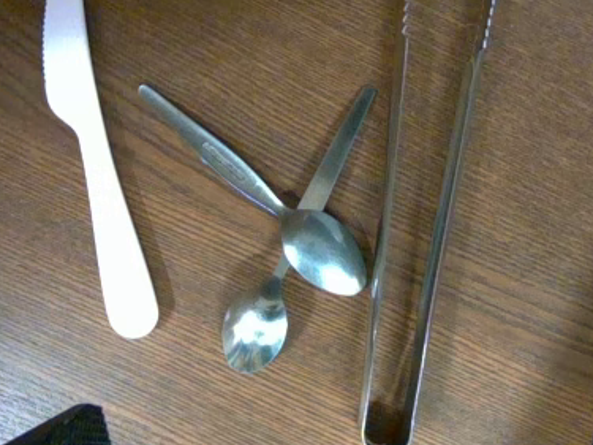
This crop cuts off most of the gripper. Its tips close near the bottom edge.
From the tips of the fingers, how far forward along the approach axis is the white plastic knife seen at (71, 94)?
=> 6.4 inches
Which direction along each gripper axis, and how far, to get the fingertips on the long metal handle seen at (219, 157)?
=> 2.4 inches to the left, 0.3 inches up and 6.0 inches forward
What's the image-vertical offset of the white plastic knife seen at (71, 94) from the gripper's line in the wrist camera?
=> 1.3 inches up
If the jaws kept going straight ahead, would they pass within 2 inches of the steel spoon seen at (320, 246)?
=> yes
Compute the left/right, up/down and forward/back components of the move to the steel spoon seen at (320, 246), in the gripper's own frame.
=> 0.6 inches to the left, 0.9 inches down and 5.0 inches forward
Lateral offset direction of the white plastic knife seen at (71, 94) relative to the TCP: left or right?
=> left
